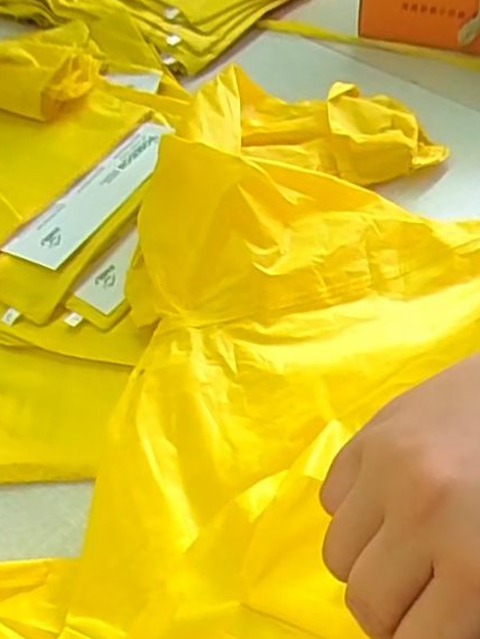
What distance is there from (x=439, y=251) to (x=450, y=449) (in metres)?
0.374

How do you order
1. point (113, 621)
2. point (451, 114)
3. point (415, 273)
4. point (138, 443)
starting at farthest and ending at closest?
point (451, 114) → point (415, 273) → point (138, 443) → point (113, 621)

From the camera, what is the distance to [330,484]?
8.62 inches

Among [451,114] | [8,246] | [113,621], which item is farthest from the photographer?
[451,114]

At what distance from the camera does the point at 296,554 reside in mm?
261

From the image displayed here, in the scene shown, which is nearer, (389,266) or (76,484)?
(76,484)

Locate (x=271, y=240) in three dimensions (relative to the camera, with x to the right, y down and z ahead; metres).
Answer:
(0.024, -0.058, 0.494)

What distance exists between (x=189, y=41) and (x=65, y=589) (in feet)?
2.072

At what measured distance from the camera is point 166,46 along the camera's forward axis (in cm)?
78.0

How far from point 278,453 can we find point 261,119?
0.377 meters

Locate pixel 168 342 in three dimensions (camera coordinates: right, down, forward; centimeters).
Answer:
(-5.0, 1.7, 46.5)

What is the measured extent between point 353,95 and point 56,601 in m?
0.549

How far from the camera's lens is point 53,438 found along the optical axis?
0.486 metres

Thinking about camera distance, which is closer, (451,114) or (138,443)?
(138,443)

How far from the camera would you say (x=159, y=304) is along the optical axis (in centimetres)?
48.9

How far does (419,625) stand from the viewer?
0.583 feet

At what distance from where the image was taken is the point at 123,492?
0.408 meters

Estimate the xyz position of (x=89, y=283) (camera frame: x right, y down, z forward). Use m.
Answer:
(-0.127, -0.029, 0.571)

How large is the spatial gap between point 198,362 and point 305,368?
0.245 ft

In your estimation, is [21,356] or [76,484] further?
[21,356]

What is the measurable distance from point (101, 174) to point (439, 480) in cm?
52.6

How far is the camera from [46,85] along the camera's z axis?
68.8 cm

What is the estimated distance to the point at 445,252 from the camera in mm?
526
